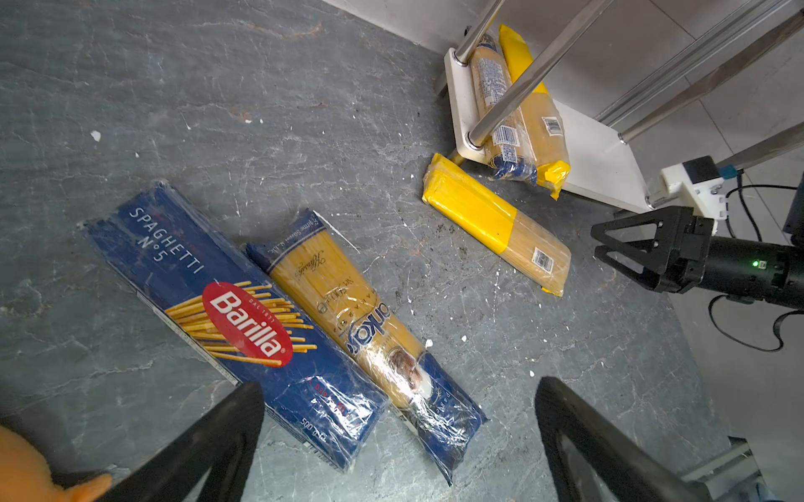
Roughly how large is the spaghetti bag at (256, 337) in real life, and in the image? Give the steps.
Physical size ~ 25.7 cm
Endpoints: (118, 207), (365, 439)
Apparent size = sqrt((365 - 118)**2 + (439 - 207)**2) = 339 px
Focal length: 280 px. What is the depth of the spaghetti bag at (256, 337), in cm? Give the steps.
Depth = focal length * physical size / apparent size = 280 * 25.7 / 339 = 21.2 cm
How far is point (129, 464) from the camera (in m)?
0.20
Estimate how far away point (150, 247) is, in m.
0.21
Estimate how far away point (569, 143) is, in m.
0.52
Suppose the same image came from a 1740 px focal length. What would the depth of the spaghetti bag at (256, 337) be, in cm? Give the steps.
Depth = focal length * physical size / apparent size = 1740 * 25.7 / 339 = 131.9 cm
